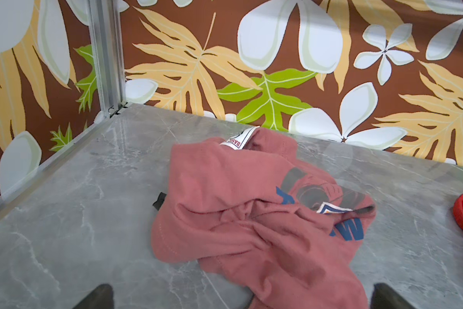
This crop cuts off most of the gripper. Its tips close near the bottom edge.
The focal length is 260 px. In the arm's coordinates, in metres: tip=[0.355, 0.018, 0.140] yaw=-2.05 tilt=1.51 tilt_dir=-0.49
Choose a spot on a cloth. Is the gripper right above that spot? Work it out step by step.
Cloth: pixel (257, 237)
Spot straight below the gripper: below the image
Gap right in the image ≈ 0.028 m
Gap up in the image ≈ 0.109 m
Image right, in the arm's axes = (cos(yaw), sin(yaw)) = (cos(-2.05), sin(-2.05)) = (-0.461, -0.887)
Image up, in the arm's axes = (-sin(yaw), cos(yaw)) = (0.887, -0.461)
Move = gap right * image right + gap up * image up = 0.028 * (-0.461, -0.887) + 0.109 * (0.887, -0.461) = (0.084, -0.075) m
Goal = tip + move = (0.355, 0.018) + (0.084, -0.075) = (0.439, -0.057) m
Distance to move = sqrt(0.084^2 + (-0.075)^2) = 0.113 m
Lined up (within 0.02 m)? 0.113 >= 0.02, so no
